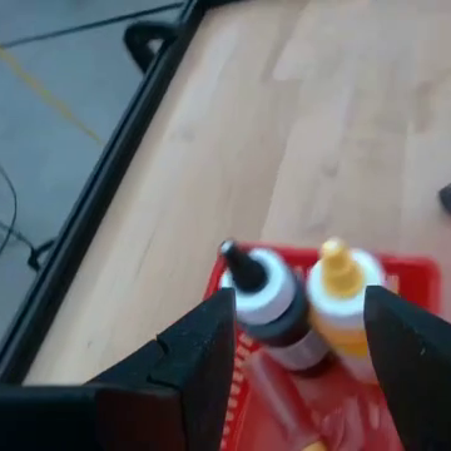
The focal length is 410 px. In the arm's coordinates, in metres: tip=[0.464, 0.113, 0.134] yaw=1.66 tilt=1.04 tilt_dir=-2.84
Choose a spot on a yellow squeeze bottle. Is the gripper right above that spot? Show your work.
Yellow squeeze bottle: at (347, 269)
Going straight down, the gripper lands at: (364, 410)
Gap right in the picture: about 0.012 m (measured parallel to the ground, though from here the point appears left of the landing spot)
Gap up in the picture: about 0.019 m
Picture right, in the arm's axes = (cos(yaw), sin(yaw)) = (cos(1.66), sin(1.66)) = (-0.089, 0.996)
Picture up, in the arm's axes = (-sin(yaw), cos(yaw)) = (-0.996, -0.089)
Move = gap right * picture right + gap up * picture up = 0.012 * (-0.089, 0.996) + 0.019 * (-0.996, -0.089) = (-0.020, 0.010) m
Target = tip + move = (0.464, 0.113) + (-0.020, 0.010) = (0.444, 0.123) m
Length of the move = sqrt((-0.020)^2 + 0.010^2) = 0.022 m
Lined up (within 0.02 m)? 0.022 >= 0.02, so no
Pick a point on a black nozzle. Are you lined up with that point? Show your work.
Black nozzle: at (249, 276)
Going straight down, the gripper lands at: (364, 410)
Gap right in the picture: about -0.024 m
Gap up in the picture: about 0.026 m
Picture right, in the arm's axes = (cos(yaw), sin(yaw)) = (cos(1.66), sin(1.66)) = (-0.089, 0.996)
Picture up, in the arm's axes = (-sin(yaw), cos(yaw)) = (-0.996, -0.089)
Move = gap right * picture right + gap up * picture up = -0.024 * (-0.089, 0.996) + 0.026 * (-0.996, -0.089) = (-0.024, -0.026) m
Target = tip + move = (0.464, 0.113) + (-0.024, -0.026) = (0.440, 0.087) m
Length of the move = sqrt((-0.024)^2 + (-0.026)^2) = 0.035 m
Lined up (within 0.02 m)? 0.035 >= 0.02, so no
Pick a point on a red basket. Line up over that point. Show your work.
Red basket: at (414, 274)
Going straight down, the gripper lands at: (364, 410)
Gap right in the picture: about 0.035 m
Gap up in the picture: about 0.044 m
Picture right, in the arm's axes = (cos(yaw), sin(yaw)) = (cos(1.66), sin(1.66)) = (-0.089, 0.996)
Picture up, in the arm's axes = (-sin(yaw), cos(yaw)) = (-0.996, -0.089)
Move = gap right * picture right + gap up * picture up = 0.035 * (-0.089, 0.996) + 0.044 * (-0.996, -0.089) = (-0.047, 0.031) m
Target = tip + move = (0.464, 0.113) + (-0.047, 0.031) = (0.417, 0.144) m
Length of the move = sqrt((-0.047)^2 + 0.031^2) = 0.056 m
Lined up before moving (within 0.02 m)? 0.056 >= 0.02, so no
